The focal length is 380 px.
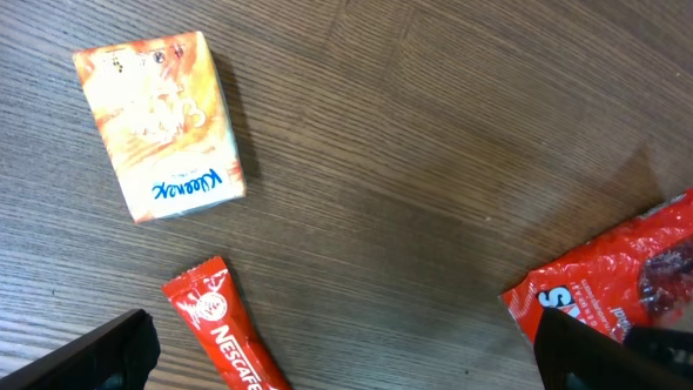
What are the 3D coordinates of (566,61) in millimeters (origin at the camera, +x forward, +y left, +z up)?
(238, -139, 84)

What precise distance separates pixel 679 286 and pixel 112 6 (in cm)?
36.4

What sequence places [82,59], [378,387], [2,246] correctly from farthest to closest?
1. [378,387]
2. [2,246]
3. [82,59]

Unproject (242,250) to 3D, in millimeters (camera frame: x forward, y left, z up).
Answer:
(207, 56, -30)

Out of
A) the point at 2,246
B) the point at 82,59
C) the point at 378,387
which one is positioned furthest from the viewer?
the point at 378,387

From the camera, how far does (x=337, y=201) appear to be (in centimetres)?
21.6

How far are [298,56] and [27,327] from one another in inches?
7.52

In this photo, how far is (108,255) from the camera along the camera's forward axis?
0.190 m

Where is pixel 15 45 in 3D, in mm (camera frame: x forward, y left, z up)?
(165, 145, 66)

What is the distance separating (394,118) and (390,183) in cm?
3.8

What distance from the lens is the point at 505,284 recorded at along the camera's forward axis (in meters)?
0.256

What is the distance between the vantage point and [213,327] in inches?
7.77

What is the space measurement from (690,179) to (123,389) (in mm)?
371

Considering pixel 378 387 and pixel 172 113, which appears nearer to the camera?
pixel 172 113

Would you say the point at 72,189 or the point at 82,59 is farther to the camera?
the point at 72,189

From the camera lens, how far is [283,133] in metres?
0.202

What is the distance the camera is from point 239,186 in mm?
174

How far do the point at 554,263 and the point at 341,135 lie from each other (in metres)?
0.171

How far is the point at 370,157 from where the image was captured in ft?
0.710

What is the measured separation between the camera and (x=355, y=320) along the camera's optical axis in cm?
23.2

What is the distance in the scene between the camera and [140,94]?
15.8 centimetres

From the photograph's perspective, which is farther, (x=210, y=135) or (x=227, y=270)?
(x=227, y=270)

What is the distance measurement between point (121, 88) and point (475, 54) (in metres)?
0.184
